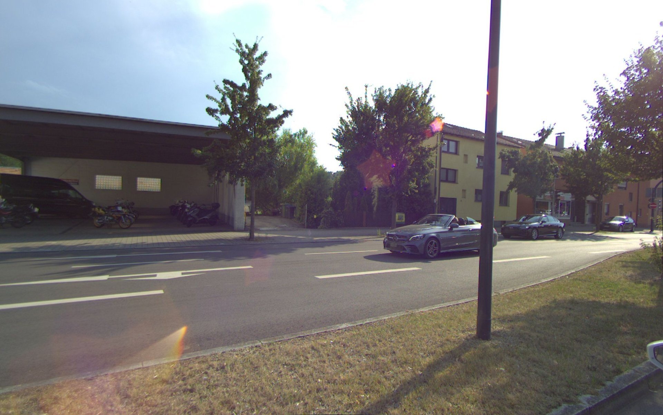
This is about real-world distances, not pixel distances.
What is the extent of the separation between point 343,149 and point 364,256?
885 cm

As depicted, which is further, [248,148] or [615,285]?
[248,148]

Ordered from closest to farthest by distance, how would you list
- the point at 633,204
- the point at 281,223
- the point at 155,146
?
the point at 281,223 → the point at 155,146 → the point at 633,204

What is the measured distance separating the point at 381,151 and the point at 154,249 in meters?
13.1

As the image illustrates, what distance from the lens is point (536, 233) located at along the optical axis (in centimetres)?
1994

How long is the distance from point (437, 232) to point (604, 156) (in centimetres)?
465

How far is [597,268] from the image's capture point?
826 cm

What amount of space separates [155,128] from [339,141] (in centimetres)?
938

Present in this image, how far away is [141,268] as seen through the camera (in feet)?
25.3

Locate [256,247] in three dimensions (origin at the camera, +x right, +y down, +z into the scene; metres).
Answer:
(-2.66, 1.25, 11.71)

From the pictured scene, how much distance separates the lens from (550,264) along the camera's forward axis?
9328 mm

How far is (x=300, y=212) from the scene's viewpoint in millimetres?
24614

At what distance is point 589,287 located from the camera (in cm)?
609

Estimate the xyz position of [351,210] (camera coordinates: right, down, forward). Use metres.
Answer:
(1.16, 0.02, 22.83)

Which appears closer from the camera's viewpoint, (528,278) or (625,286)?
(625,286)

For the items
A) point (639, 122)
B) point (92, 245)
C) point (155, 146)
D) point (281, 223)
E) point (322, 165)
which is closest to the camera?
point (639, 122)

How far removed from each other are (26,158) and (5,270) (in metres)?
29.5

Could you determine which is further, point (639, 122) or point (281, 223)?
point (281, 223)

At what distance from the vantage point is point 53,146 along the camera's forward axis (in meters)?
23.4

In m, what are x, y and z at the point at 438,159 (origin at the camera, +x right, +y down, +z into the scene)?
(8.03, -3.69, 26.15)

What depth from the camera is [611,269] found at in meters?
8.11

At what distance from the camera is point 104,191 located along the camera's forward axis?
3147 cm

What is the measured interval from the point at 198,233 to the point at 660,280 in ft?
50.2
